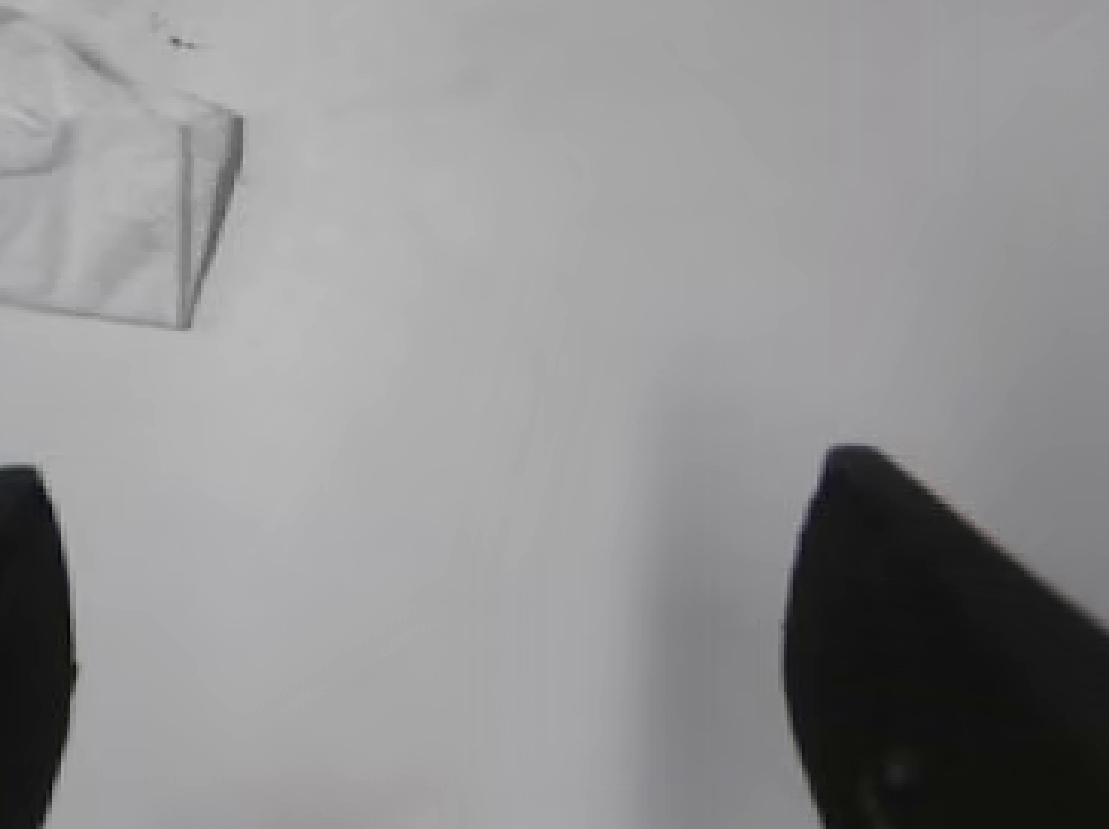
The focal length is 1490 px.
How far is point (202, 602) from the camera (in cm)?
28.8
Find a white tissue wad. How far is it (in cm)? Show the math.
Position in the image: (37, 183)
Edge pixels: (12, 301), (80, 49)
Apparent size = sqrt((80 - 12)**2 + (301 - 49)**2) = 261 px
Physical size ~ 5.2 cm
Depth = focal length * physical size / apparent size = 1490 * 5.2 / 261 = 29.7 cm
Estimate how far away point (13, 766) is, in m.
0.106
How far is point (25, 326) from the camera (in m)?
0.298
